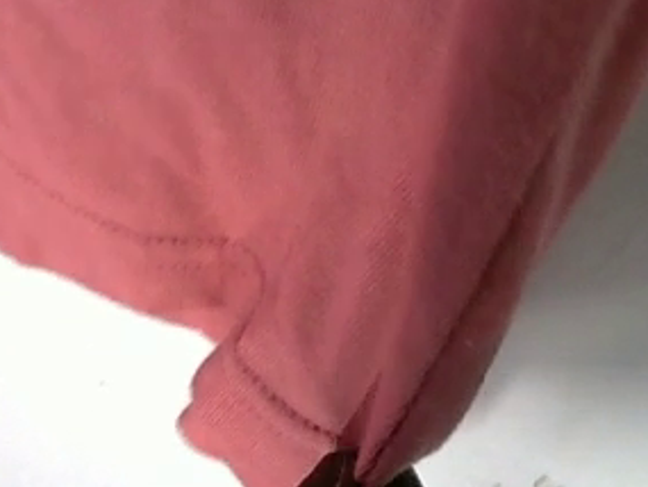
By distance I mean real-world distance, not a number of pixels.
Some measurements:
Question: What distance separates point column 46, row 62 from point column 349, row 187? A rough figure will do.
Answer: Around 5 centimetres

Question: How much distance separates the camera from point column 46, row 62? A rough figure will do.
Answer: Around 14 centimetres

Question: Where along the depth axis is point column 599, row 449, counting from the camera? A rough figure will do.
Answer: Around 16 centimetres

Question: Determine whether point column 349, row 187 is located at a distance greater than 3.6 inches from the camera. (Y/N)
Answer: Y

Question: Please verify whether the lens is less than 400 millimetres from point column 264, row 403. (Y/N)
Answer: Y

